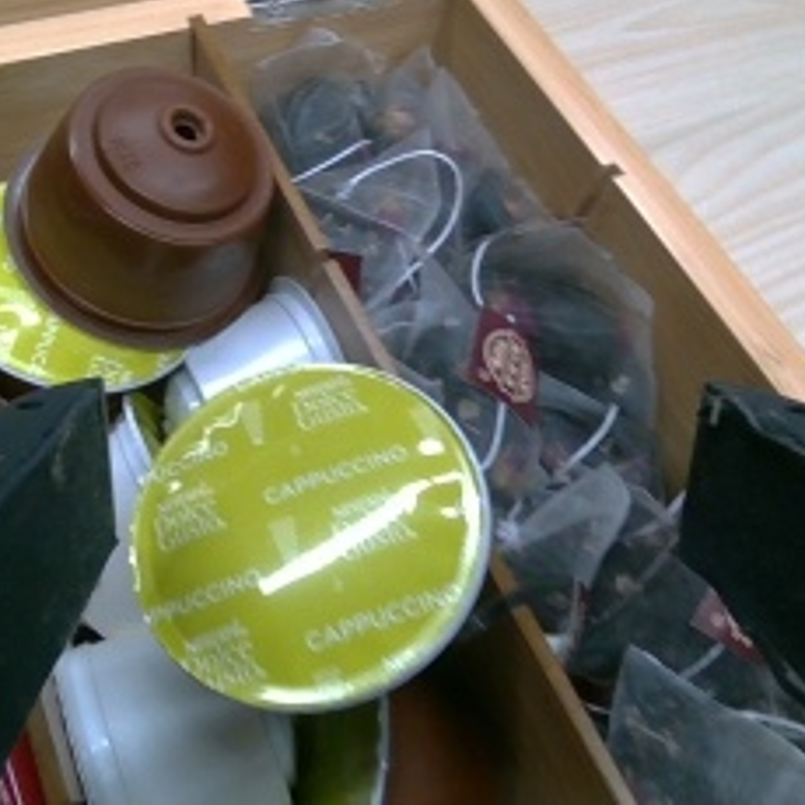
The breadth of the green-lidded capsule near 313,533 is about 53 mm.
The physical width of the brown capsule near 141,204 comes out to 48 mm.
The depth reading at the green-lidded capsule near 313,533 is 110 mm.
